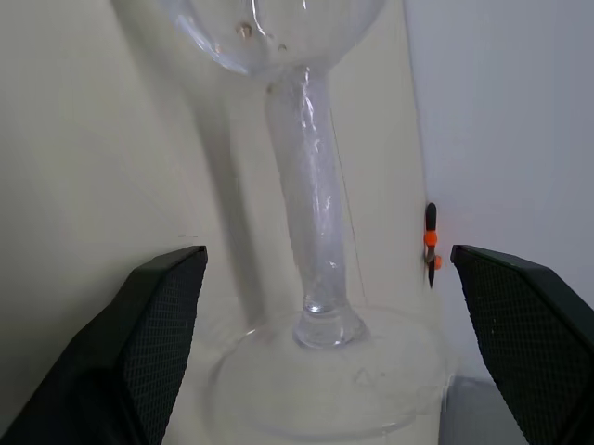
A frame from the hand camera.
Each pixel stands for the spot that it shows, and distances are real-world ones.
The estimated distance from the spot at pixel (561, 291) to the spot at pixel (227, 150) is 10.2 cm.
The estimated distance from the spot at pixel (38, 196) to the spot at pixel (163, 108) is 4.3 cm.
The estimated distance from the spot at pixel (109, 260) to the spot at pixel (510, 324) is 9.0 cm.
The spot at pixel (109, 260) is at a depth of 8.7 cm.
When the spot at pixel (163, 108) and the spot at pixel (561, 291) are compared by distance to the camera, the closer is the spot at pixel (561, 291).
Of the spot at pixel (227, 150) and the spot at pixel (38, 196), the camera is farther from the spot at pixel (227, 150).
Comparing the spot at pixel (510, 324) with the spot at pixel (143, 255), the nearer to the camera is the spot at pixel (510, 324).
